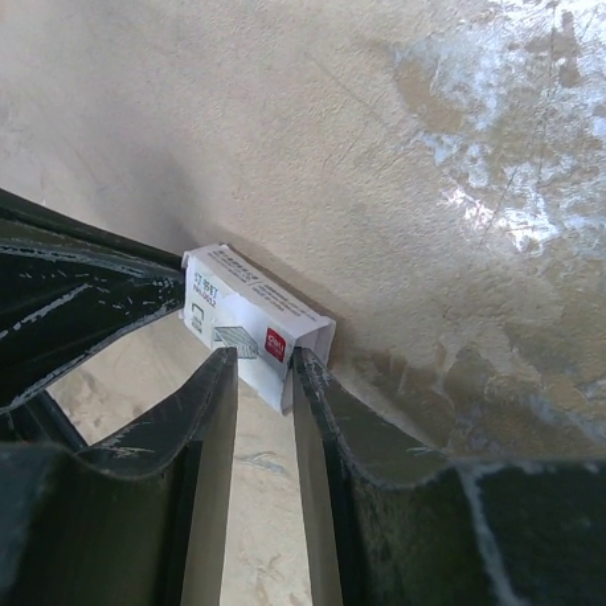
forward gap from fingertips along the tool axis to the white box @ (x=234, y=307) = 0.020 meters
